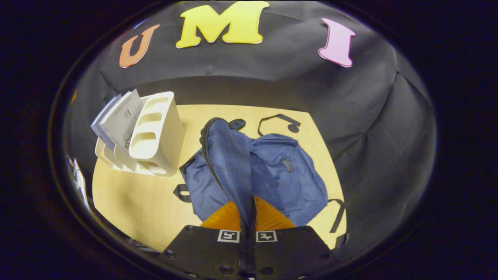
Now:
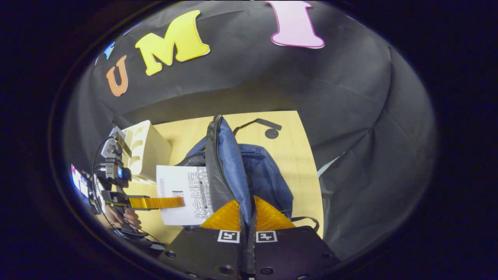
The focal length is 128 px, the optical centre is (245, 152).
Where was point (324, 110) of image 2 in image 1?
[332, 115]
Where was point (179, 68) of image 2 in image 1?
[219, 48]
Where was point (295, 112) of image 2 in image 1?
[308, 114]
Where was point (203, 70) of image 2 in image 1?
[246, 57]
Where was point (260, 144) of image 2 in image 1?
[287, 135]
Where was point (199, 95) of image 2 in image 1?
[230, 80]
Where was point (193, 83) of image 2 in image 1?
[230, 66]
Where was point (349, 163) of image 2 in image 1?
[343, 163]
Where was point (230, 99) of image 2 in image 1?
[259, 91]
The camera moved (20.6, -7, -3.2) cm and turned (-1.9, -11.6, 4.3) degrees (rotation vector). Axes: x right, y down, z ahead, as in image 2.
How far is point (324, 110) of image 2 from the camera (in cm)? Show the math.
Match in image 1: (332, 115)
Lens distortion: too large to triangulate
Estimated depth ≈ 49.5 cm
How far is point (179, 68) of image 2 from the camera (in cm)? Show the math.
Match in image 1: (219, 48)
Lens distortion: too large to triangulate
Estimated depth ≈ 35.9 cm
